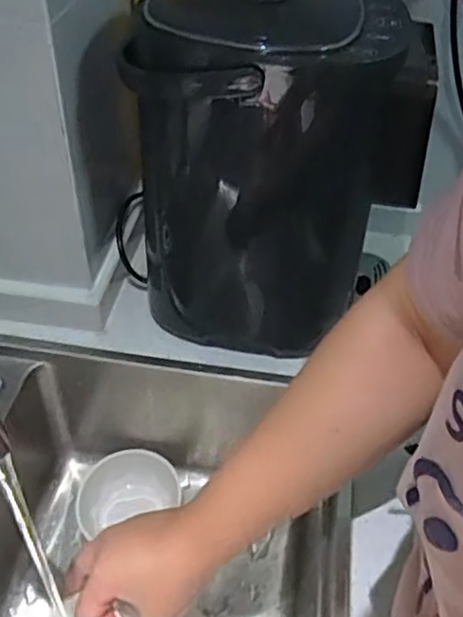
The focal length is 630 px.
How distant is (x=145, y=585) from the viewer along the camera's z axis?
50.6cm

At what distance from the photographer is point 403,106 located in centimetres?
52.2

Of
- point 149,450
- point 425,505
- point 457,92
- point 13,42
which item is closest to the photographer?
point 425,505

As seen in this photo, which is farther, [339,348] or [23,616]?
[23,616]

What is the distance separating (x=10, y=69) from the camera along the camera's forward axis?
0.57 meters

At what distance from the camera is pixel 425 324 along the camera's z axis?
0.43 metres

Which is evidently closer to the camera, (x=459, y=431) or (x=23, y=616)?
(x=459, y=431)

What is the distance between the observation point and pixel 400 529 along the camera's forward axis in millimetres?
588

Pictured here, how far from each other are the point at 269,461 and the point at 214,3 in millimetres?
381

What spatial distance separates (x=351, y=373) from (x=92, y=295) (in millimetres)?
365

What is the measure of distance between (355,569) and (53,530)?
0.38 m

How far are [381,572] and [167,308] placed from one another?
1.190 feet

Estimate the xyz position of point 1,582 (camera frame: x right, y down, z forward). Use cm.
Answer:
(-25.1, 29.7, 77.0)

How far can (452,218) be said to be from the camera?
0.36m

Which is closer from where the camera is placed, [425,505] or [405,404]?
[425,505]

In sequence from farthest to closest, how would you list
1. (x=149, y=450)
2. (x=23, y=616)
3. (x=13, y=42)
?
1. (x=149, y=450)
2. (x=23, y=616)
3. (x=13, y=42)

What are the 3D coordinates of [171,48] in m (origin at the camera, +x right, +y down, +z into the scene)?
(-0.048, -0.209, 0.490)

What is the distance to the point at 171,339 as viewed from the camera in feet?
2.41

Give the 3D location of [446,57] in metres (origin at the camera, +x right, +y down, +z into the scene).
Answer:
(0.239, -0.279, 0.660)

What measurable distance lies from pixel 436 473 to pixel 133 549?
0.967ft

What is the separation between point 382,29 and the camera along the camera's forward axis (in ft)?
1.67

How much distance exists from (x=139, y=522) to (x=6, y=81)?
1.339ft

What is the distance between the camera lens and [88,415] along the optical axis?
78.9 centimetres
